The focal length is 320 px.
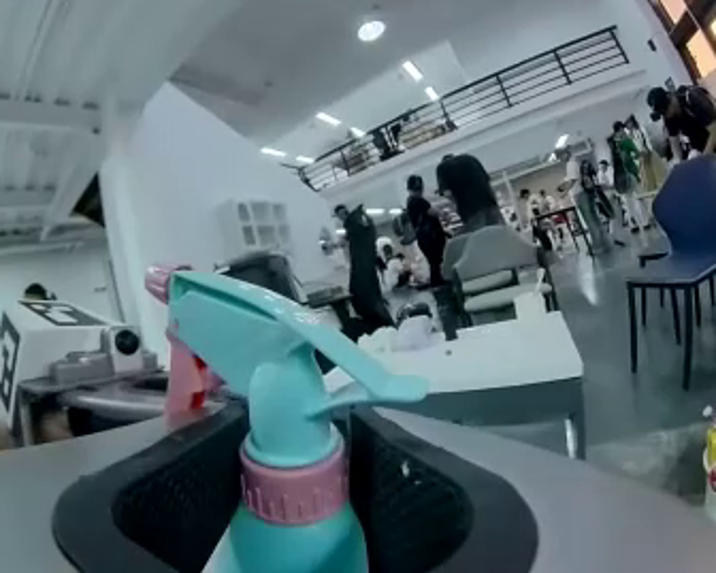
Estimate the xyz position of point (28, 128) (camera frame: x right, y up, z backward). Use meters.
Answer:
(-2.356, 1.127, -1.413)

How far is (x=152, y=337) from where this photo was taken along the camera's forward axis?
1.807 meters

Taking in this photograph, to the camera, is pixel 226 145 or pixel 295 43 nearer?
pixel 226 145

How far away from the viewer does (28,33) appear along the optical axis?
886mm

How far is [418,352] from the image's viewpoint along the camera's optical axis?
1.048 m

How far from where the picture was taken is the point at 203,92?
19.492 ft

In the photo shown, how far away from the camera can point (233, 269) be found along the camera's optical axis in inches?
80.40

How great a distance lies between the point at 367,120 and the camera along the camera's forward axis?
26.184 ft

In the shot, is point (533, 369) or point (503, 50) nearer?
point (533, 369)

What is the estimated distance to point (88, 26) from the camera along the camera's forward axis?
1.105 metres

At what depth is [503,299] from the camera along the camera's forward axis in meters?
1.519

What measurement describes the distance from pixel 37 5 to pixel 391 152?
22.326 ft

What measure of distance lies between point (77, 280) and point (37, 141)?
2.596 meters

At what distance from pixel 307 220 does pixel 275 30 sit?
152.36 inches

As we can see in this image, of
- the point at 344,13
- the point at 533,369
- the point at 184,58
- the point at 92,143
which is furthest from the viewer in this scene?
the point at 344,13

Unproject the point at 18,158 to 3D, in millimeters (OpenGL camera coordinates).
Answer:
(-3123, 1152, -1824)

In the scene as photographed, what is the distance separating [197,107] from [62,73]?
2.193m
